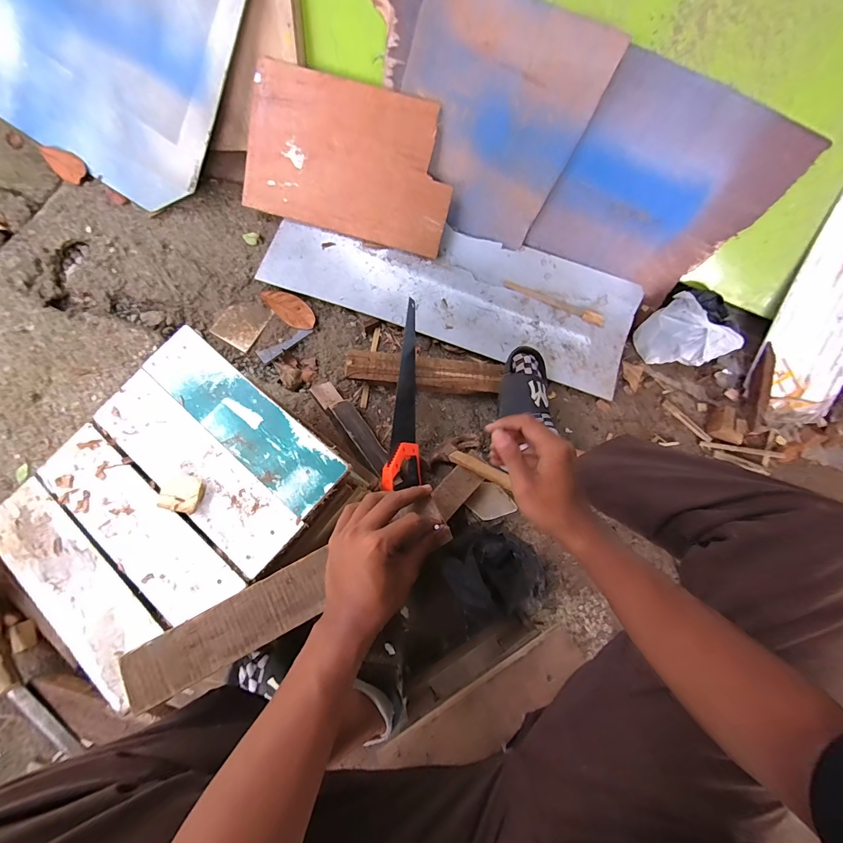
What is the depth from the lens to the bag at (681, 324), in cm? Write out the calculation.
Edge pixels: (632, 339), (744, 340)
Physical size across the view ≈ 25.0 cm
Apparent size = √((744 − 632)² + (340 − 339)²) = 112 px
Focal length ≈ 390 px
Distance = focal length × physical size / apparent size = 390 × 25.0 / 112 = 87.1 cm
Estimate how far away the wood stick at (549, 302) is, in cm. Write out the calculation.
Edge pixels: (504, 286), (604, 321)
Physical size across the view ≈ 24.8 cm
Apparent size = √((604 − 504)² + (321 − 286)²) = 106 px
Distance = focal length × physical size / apparent size = 390 × 24.8 / 106 = 91.2 cm
